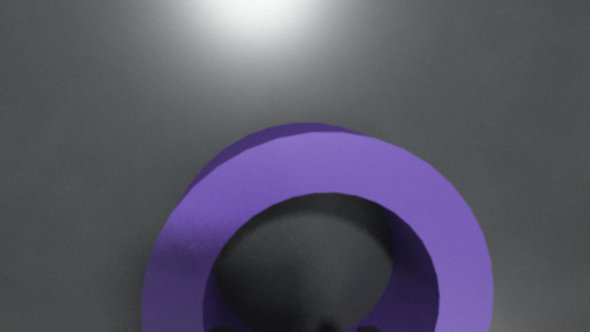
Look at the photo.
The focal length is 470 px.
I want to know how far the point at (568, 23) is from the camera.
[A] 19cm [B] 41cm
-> A
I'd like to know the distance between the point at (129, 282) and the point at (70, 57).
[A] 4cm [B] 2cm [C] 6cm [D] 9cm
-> D
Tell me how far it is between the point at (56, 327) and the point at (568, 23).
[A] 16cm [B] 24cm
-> B
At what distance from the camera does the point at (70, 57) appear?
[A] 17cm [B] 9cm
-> A
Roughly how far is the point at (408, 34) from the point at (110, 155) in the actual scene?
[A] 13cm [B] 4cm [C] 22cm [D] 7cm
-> A
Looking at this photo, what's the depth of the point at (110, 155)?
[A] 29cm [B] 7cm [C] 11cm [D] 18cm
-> D
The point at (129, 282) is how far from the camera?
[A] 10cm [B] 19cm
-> B
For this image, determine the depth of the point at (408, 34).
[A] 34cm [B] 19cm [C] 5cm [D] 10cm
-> B
